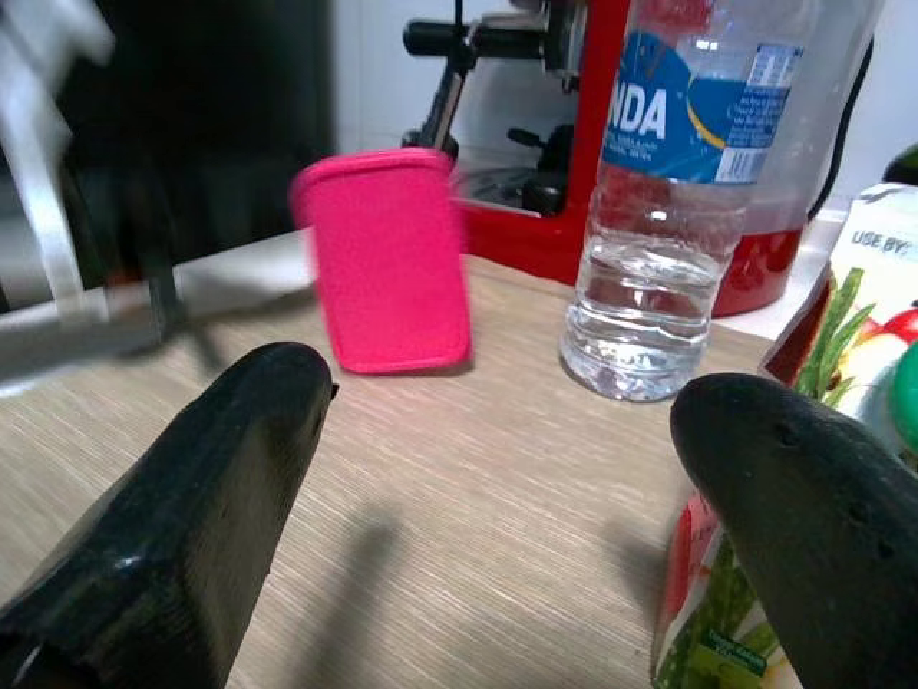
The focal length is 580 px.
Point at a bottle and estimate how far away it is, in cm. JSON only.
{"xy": [709, 65], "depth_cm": 19.2}
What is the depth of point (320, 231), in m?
0.248
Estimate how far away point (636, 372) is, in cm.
25.0
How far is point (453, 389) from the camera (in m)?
0.254
